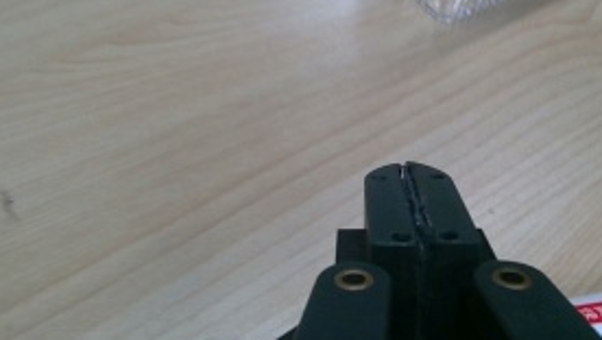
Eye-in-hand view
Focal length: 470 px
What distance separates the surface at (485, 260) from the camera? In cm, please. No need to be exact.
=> About 8 centimetres
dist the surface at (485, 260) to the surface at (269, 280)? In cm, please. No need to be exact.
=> About 11 centimetres
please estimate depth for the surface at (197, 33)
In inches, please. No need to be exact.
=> About 9 inches
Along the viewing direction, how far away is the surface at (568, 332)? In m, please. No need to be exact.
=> About 0.06 metres
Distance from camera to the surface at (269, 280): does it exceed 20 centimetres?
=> No
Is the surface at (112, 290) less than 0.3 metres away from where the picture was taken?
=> Yes
